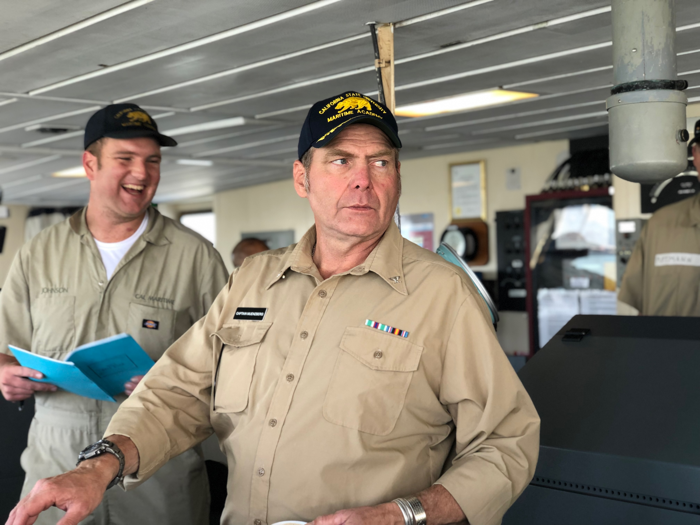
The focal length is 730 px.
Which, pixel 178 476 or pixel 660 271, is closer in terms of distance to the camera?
pixel 178 476

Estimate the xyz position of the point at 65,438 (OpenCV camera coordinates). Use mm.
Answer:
(-873, 540, 2232)

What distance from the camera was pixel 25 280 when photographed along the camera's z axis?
2.38 meters

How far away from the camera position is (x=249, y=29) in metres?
2.57

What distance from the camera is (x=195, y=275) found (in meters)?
2.41

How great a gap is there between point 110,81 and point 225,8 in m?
1.21

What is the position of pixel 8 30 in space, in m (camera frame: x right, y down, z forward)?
(-1.19, -0.81, 2.54)

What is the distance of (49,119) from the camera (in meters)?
4.21

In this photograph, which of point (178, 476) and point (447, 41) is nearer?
point (178, 476)

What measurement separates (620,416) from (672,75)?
2.78ft

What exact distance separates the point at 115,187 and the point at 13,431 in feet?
5.97

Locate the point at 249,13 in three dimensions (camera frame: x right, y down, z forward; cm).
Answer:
(-33, -83, 241)

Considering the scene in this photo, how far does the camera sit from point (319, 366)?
1515 mm

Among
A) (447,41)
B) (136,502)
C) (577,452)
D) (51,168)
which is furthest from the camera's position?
(51,168)

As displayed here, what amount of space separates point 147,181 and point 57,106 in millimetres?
1810

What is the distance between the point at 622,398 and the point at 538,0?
1.27 metres

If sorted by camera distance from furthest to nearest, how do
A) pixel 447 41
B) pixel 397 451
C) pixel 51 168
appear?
pixel 51 168 > pixel 447 41 > pixel 397 451

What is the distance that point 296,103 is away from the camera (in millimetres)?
3902

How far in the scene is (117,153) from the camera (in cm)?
236

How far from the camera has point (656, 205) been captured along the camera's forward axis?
4805 mm

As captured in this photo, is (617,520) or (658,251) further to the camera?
(658,251)

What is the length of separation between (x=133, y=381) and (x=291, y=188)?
5813 mm

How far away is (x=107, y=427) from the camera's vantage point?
81.7 inches
